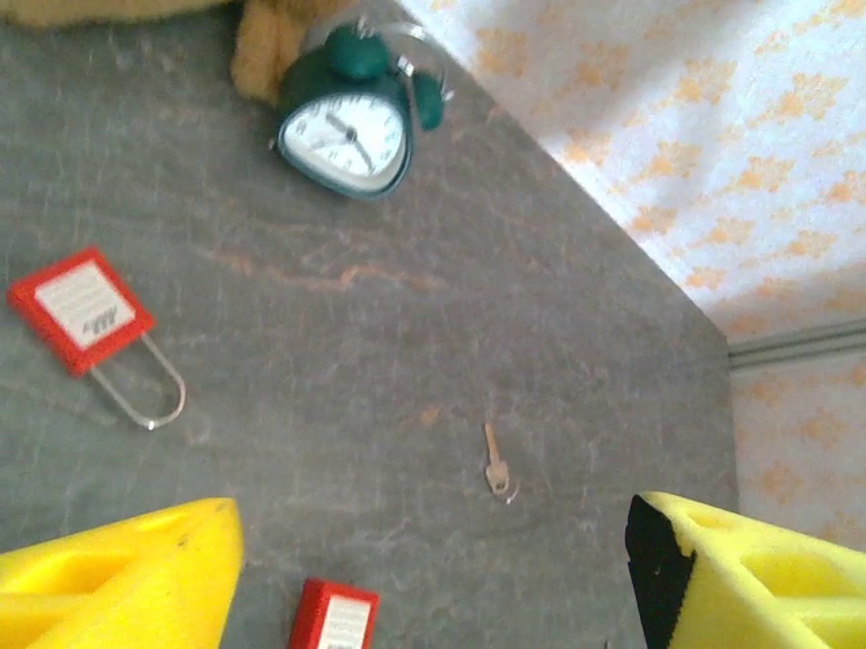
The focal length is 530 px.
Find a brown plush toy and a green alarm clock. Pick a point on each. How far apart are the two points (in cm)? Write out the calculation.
Brown plush toy: pixel (275, 26), depth ≈ 32.2 cm
Green alarm clock: pixel (353, 95), depth ≈ 29.6 cm
Offset in the image plane ≈ 7.5 cm
Depth offset = 32.2 − 29.6 = 2.6 cm
Straight-line distance = √(offset in the image plane² + depth offset²) = √(7.5² + 2.6²) = 7.9 cm
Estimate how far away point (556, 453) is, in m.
0.468
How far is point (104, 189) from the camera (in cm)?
27.0
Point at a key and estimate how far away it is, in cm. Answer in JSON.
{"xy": [497, 469], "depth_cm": 40.9}
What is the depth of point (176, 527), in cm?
8.0
